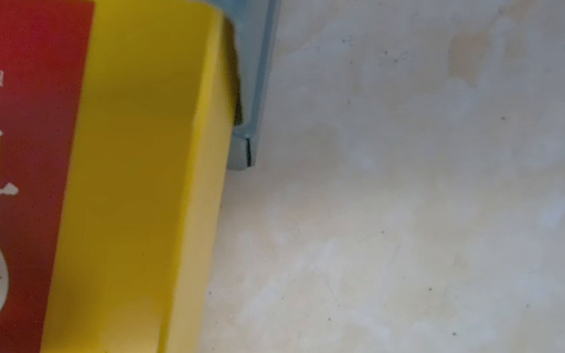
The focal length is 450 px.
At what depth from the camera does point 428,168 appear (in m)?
0.210

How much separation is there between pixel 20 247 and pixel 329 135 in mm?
136

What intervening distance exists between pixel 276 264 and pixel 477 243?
0.077 meters

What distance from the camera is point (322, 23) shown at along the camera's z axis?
21.4 centimetres

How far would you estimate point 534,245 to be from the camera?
20.9cm

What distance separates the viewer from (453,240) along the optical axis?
0.681 feet

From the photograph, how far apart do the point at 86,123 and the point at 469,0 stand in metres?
0.166

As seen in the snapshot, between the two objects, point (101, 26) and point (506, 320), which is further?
point (506, 320)

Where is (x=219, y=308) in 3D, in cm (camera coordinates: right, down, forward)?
(-2.8, 5.6, 19.9)

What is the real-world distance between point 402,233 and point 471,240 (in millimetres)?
25

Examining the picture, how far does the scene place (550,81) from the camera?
21.5 cm

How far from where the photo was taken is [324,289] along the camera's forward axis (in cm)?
20.3

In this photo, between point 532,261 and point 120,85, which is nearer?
point 120,85

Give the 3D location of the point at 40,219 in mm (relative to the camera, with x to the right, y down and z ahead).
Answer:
(-71, 12, 120)

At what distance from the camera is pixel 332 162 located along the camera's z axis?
0.208 metres

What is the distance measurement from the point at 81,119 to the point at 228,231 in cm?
9.8

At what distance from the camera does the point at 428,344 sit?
203 millimetres

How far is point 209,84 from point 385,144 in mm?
145

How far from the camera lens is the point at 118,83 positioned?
118 mm

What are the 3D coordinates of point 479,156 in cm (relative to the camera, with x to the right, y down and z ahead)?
(7.3, -0.6, 21.1)
